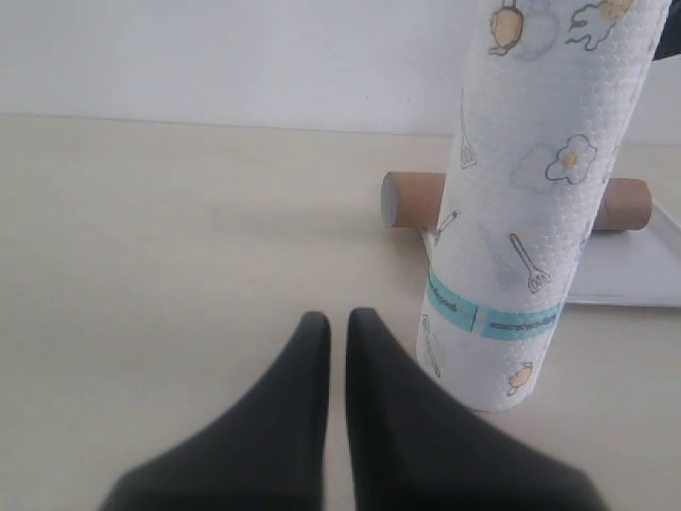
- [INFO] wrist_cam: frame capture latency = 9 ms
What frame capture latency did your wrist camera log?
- The logged frame capture latency is 9 ms.
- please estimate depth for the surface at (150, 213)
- 484 mm
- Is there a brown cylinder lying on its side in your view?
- Yes, there is.
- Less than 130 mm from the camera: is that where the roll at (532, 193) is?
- no
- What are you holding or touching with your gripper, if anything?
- My gripper is not holding or touching anything.
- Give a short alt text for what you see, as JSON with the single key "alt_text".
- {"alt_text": "A white patterned paper roll standing on a pale table, with a brown cylinder lying behind it"}
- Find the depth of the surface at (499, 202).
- 256 mm
